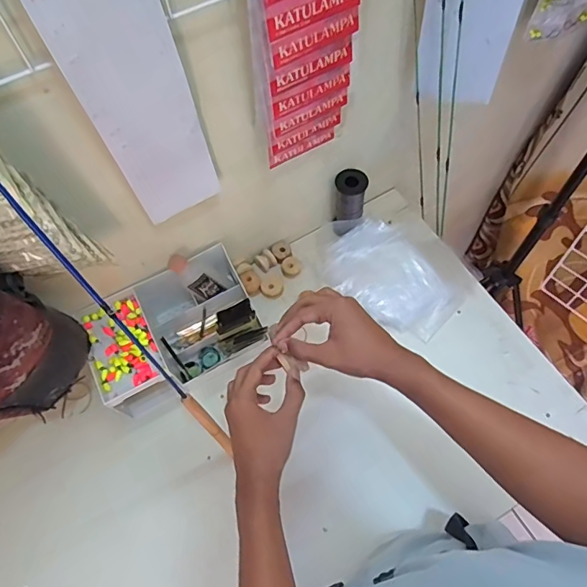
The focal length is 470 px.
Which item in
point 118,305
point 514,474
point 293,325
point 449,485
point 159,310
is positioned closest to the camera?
point 514,474

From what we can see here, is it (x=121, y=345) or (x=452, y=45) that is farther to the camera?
(x=121, y=345)

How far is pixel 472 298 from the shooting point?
71.9 centimetres

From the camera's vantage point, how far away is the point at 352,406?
2.197 feet

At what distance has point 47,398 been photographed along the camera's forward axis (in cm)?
57.5

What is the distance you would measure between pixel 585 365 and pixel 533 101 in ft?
2.04

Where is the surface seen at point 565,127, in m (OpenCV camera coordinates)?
(0.491, -0.299, 0.848)

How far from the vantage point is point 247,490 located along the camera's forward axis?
44.8 cm

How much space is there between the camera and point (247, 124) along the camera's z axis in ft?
1.78

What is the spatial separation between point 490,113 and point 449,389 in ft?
2.02

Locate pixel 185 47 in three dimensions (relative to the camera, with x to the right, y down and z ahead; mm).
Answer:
(-99, -227, 435)

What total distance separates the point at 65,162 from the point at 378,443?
0.51m

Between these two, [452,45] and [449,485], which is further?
[449,485]

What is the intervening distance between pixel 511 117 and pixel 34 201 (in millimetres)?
802

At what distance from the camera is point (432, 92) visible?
0.59 meters

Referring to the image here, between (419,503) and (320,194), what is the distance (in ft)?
1.53

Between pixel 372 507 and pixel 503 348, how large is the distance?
11.62 inches

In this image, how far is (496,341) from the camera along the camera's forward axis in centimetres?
69.5

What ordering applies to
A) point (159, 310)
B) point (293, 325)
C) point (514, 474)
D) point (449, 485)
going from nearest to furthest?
point (514, 474) → point (293, 325) → point (449, 485) → point (159, 310)

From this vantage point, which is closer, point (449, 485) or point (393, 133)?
point (449, 485)

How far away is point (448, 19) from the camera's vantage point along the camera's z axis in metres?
0.50

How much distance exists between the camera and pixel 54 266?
0.50m

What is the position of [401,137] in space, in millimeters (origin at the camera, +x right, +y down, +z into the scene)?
(169, -244, 736)
